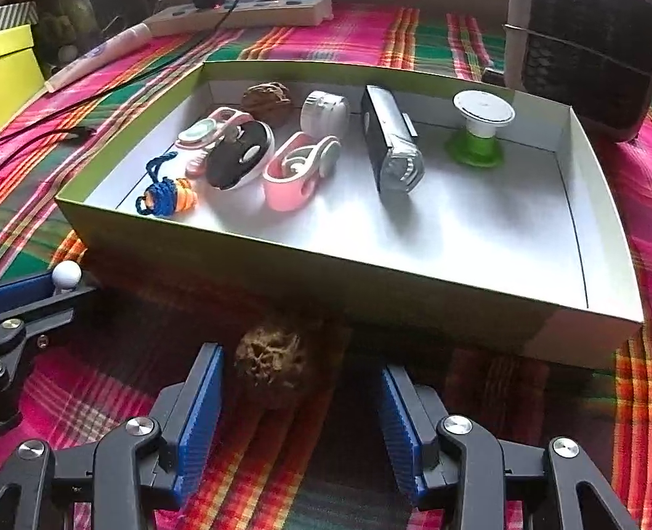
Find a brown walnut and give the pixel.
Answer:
(273, 359)

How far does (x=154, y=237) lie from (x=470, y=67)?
0.972ft

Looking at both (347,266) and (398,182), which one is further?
(398,182)

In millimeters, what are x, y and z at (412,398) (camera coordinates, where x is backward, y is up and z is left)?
(-92, -34, -23)

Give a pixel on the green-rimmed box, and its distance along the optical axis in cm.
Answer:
[359,289], 11.9 cm

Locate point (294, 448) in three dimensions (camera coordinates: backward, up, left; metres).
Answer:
(-0.112, -0.059, 0.009)

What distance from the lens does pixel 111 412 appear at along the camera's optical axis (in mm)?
117

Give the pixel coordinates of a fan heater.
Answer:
(587,36)

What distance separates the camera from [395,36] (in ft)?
1.104

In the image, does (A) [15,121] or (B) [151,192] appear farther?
(A) [15,121]

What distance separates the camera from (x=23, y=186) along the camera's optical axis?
0.699ft

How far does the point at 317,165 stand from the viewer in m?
0.175

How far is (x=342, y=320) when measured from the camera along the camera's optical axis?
5.40 inches

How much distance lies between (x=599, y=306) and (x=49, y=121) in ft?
1.434

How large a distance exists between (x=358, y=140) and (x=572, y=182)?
0.124m

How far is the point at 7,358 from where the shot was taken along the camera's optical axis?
0.265 ft

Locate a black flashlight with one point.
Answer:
[390, 147]

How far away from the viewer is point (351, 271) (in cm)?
11.4

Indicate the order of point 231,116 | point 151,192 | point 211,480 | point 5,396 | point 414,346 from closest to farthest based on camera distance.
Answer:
1. point 5,396
2. point 211,480
3. point 414,346
4. point 151,192
5. point 231,116

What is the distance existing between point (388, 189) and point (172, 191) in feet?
0.335

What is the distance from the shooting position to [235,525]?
9.5 centimetres
